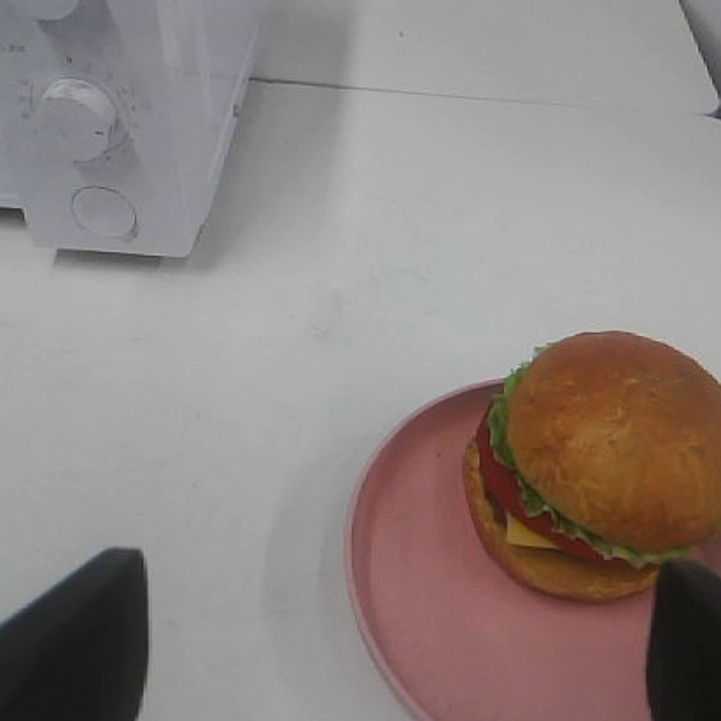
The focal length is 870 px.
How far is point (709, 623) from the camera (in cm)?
10.5
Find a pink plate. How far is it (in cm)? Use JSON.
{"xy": [520, 674], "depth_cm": 35.0}
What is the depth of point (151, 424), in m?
0.441
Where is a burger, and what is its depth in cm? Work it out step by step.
Pixel: (606, 450)
Endpoints: (488, 553), (711, 375)
Apparent size = sqrt((711 - 488)^2 + (553 - 375)^2) = 285 px
Real size ≈ 11.7 cm
Distance = focal length * real size / apparent size = 870 * 11.7 / 285 = 35.7 cm
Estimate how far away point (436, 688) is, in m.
0.343
